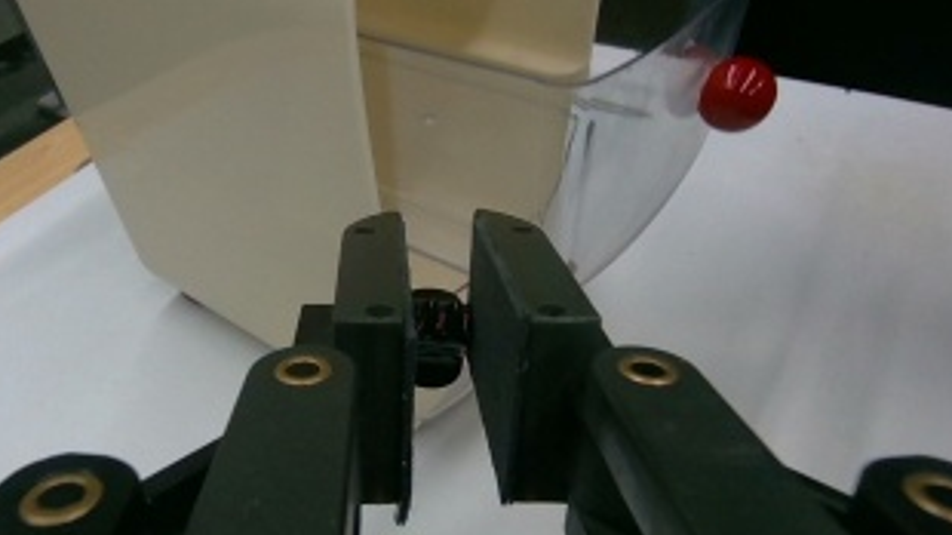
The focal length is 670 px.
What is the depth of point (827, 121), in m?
0.38
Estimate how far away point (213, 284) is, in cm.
26.9
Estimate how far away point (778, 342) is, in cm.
27.4
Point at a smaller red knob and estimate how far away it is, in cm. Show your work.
Pixel: (741, 90)
Opposite edges: (707, 79), (770, 111)
Apparent span = sqrt((770 - 707)**2 + (111 - 79)**2) = 71 px
Real span ~ 1.6 cm
Distance from the camera = focal length * real span / apparent span = 670 * 1.6 / 71 = 15.1 cm
